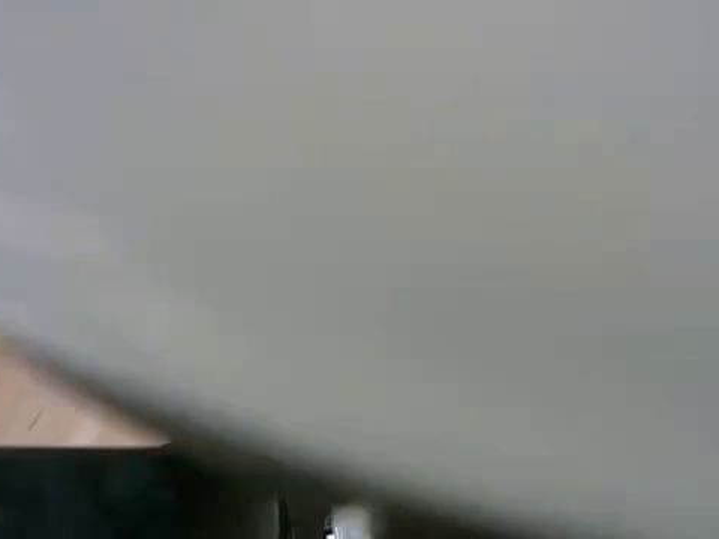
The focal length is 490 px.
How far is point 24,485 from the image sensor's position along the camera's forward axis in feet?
0.122

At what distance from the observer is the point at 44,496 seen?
3.7 centimetres

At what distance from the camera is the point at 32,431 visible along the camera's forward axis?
204mm

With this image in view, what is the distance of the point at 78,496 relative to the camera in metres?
0.037

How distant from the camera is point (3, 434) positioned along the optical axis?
20.3 centimetres

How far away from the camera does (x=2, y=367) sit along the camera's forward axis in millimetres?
236
